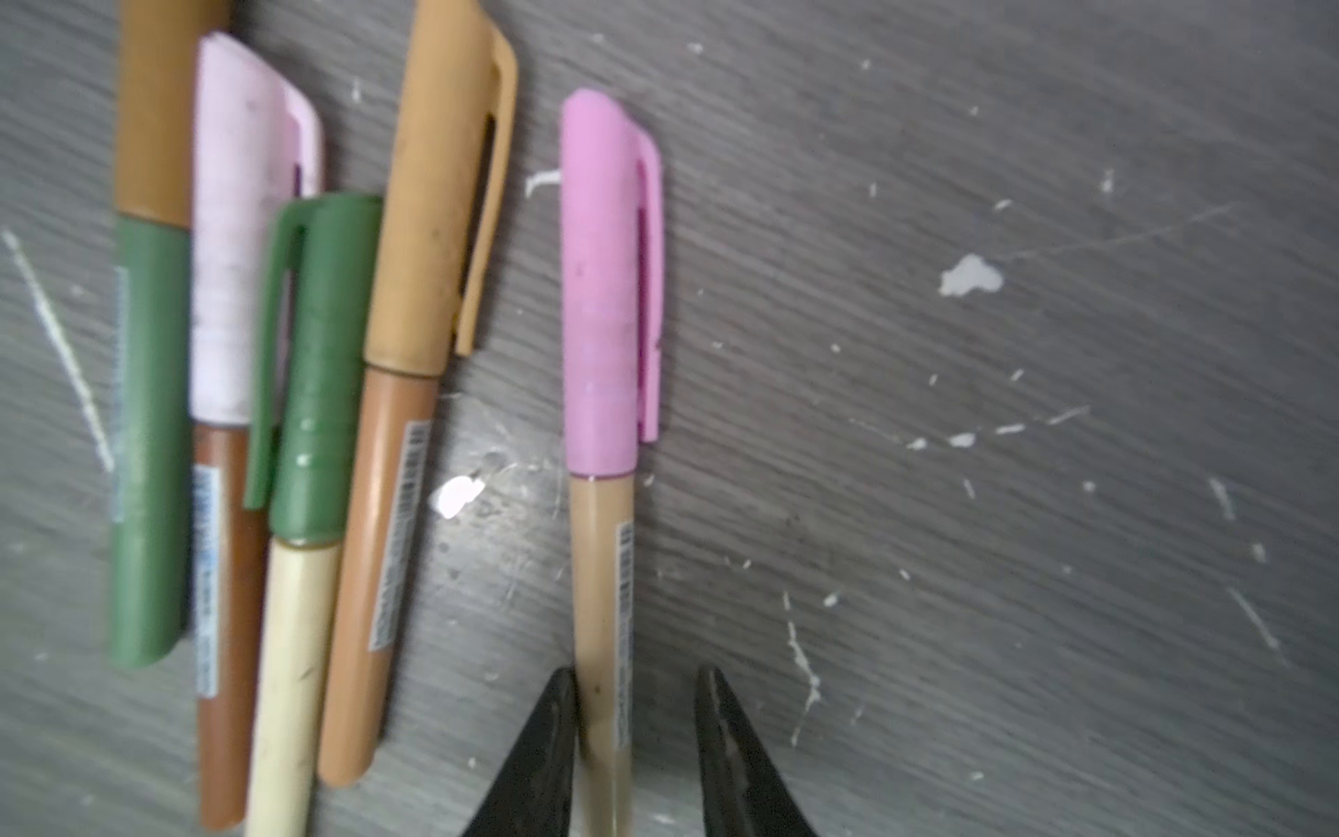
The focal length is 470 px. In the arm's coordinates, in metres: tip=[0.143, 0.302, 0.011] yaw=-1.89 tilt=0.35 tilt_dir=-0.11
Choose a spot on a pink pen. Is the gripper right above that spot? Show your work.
Pink pen: at (611, 158)
Spot straight below the gripper: (637, 677)
Offset right in the picture ≈ -0.004 m
Offset up in the picture ≈ 0.090 m
Picture right, in the arm's axes = (cos(yaw), sin(yaw)) = (cos(-1.89), sin(-1.89)) = (-0.314, -0.949)
Picture up, in the arm's axes = (-sin(yaw), cos(yaw)) = (0.949, -0.314)
Move = offset right × picture right + offset up × picture up = -0.004 × (-0.314, -0.949) + 0.090 × (0.949, -0.314) = (0.087, -0.024) m
New position = tip + move = (0.143, 0.302) + (0.087, -0.024) = (0.230, 0.278) m
Distance to move = √(0.087² + (-0.024)²) = 0.090 m
Lined up (within 0.02 m)? 0.090 ≥ 0.02, so no
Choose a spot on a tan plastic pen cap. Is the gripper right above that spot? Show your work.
Tan plastic pen cap: at (457, 91)
Spot straight below the gripper: (637, 677)
Offset right in the picture ≈ -0.028 m
Offset up in the picture ≈ 0.101 m
Picture right, in the arm's axes = (cos(yaw), sin(yaw)) = (cos(-1.89), sin(-1.89)) = (-0.314, -0.949)
Picture up, in the arm's axes = (-sin(yaw), cos(yaw)) = (0.949, -0.314)
Move = offset right × picture right + offset up × picture up = -0.028 × (-0.314, -0.949) + 0.101 × (0.949, -0.314) = (0.105, -0.005) m
New position = tip + move = (0.143, 0.302) + (0.105, -0.005) = (0.248, 0.297) m
Distance to move = √(0.105² + (-0.005)²) = 0.105 m
Lined up (within 0.02 m)? 0.105 ≥ 0.02, so no
